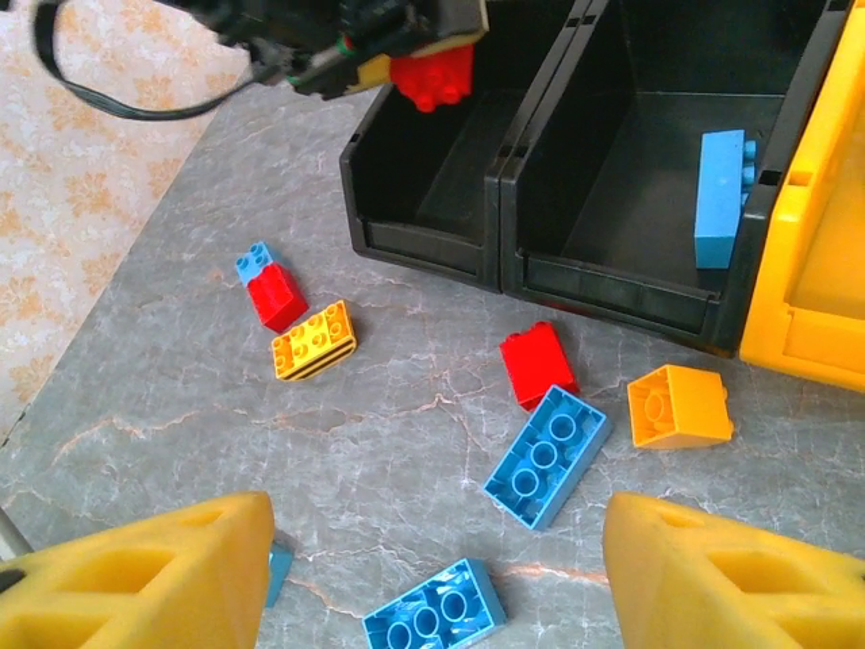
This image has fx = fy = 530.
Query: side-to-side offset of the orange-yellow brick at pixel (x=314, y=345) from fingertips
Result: 0.084 m to the left to line up with the orange-yellow brick at pixel (x=314, y=345).
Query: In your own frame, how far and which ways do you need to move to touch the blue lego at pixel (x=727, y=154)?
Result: 0.145 m to the right, 0.032 m up and 0.204 m forward to reach the blue lego at pixel (x=727, y=154).
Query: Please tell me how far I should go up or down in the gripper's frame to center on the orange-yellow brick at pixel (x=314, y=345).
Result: The gripper's vertical error to the orange-yellow brick at pixel (x=314, y=345), expressed in its own frame, is 0.098 m down.
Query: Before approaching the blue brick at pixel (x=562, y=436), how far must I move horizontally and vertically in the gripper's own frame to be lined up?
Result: The in-plane displacement from the gripper axis to the blue brick at pixel (x=562, y=436) amounts to 0.062 m to the right and 0.096 m down.
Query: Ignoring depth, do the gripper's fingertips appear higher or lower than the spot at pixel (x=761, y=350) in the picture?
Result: The gripper's fingertips are lower in the picture.
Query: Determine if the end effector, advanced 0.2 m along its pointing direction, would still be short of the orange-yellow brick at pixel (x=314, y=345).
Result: Yes
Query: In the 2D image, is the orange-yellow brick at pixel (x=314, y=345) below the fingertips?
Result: No.
